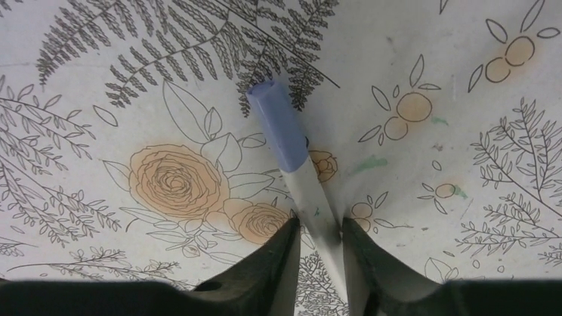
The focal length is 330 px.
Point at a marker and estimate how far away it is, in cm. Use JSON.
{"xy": [269, 101], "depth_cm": 10.6}
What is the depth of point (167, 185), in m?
0.135
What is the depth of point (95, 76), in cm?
10.7
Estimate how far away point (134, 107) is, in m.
0.114
